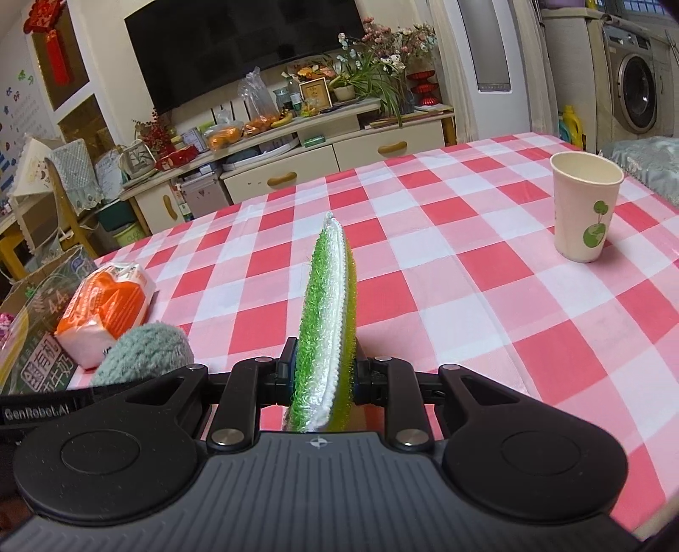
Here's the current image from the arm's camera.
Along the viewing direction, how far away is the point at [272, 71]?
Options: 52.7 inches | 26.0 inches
52.7 inches
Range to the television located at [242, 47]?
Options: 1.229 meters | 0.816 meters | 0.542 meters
1.229 meters
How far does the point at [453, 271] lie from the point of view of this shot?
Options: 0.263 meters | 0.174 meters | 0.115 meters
0.263 meters
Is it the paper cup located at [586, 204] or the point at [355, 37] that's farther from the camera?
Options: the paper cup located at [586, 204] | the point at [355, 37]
the point at [355, 37]
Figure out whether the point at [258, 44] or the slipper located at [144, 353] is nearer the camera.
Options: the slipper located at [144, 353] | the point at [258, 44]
the slipper located at [144, 353]
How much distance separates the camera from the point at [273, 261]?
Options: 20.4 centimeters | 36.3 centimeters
36.3 centimeters
